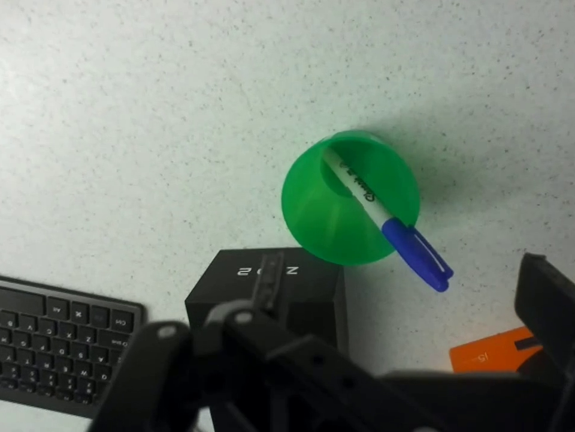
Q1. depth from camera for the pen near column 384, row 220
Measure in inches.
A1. Roughly 9.6 inches.

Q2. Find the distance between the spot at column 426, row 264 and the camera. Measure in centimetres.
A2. Its depth is about 21.9 centimetres.

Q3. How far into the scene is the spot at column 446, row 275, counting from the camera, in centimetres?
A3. The spot at column 446, row 275 sits about 21.6 centimetres away.

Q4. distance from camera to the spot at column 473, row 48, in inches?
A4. Roughly 10.9 inches from the viewpoint.

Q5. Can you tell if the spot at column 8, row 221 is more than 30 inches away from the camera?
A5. No

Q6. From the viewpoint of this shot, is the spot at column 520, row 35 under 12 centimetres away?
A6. No

